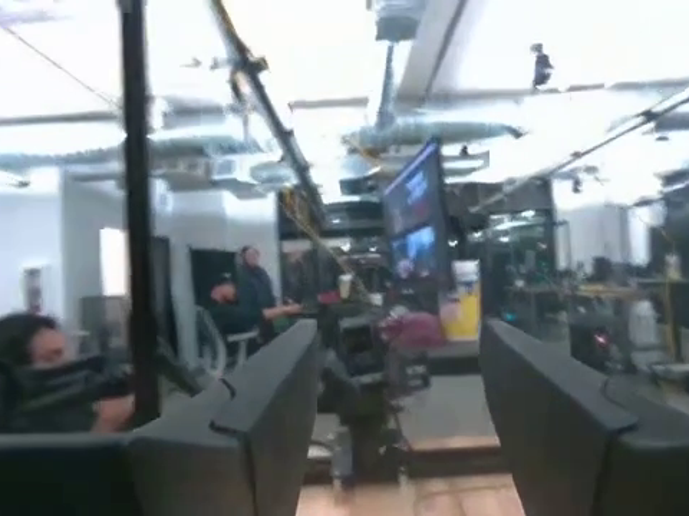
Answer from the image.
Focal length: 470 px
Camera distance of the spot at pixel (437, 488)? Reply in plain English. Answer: Relative to the camera, the spot at pixel (437, 488) sits at a depth of 0.70 metres.
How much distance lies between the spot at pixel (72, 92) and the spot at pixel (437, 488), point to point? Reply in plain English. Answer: Measured in 3D, the distance from the spot at pixel (72, 92) to the spot at pixel (437, 488) is 4.28 metres.
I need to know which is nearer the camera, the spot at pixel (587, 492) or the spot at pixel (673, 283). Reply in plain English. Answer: Comparing how far the spot at pixel (587, 492) and the spot at pixel (673, 283) are from the camera, the nearer is the spot at pixel (587, 492).
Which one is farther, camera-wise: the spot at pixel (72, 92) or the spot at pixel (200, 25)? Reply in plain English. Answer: Comparing the spot at pixel (72, 92) with the spot at pixel (200, 25), the object at greater depth is the spot at pixel (72, 92).
